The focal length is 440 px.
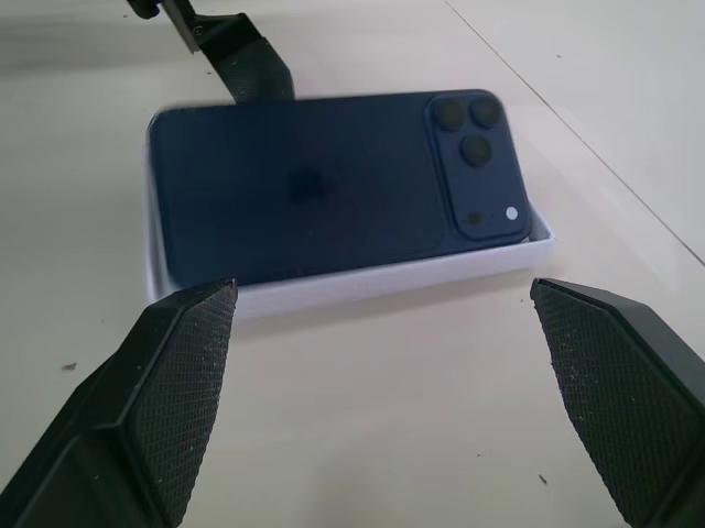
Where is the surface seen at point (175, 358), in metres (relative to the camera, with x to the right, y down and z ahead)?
(-0.027, 0.015, 0.069)

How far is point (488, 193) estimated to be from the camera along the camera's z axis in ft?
0.616

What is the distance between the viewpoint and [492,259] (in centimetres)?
18.9

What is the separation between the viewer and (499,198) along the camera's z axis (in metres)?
0.189

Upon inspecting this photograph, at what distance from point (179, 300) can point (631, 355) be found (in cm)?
7.7

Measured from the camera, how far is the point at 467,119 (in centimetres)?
19.4

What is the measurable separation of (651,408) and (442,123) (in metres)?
0.149

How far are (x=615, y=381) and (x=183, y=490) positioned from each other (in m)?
0.073

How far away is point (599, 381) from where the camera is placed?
0.249 feet

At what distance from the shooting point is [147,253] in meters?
0.148

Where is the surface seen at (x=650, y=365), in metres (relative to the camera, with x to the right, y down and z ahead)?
(0.046, 0.015, 0.064)

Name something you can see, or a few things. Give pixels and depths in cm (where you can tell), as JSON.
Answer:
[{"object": "white box", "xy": [362, 281], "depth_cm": 16.7}, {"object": "phone", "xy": [331, 182]}]

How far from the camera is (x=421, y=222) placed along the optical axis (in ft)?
0.576

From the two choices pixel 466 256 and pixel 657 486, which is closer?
pixel 657 486

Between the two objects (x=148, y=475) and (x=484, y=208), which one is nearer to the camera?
(x=148, y=475)

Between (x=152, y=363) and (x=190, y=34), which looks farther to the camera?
(x=190, y=34)

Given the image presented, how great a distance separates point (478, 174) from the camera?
0.189 meters

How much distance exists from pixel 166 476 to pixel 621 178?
0.975ft
